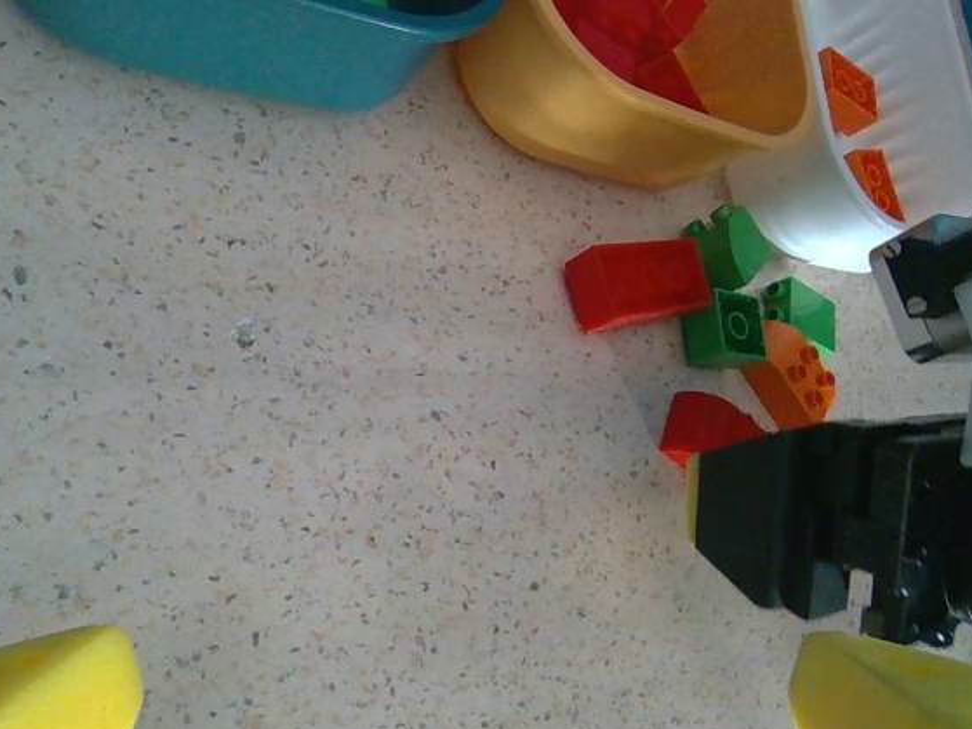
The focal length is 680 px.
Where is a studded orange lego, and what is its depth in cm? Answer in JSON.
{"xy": [792, 383], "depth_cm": 32.8}
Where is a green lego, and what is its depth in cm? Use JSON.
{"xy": [725, 338], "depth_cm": 31.3}
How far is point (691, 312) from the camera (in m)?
0.308
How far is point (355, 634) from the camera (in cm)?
21.7
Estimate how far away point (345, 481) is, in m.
0.226
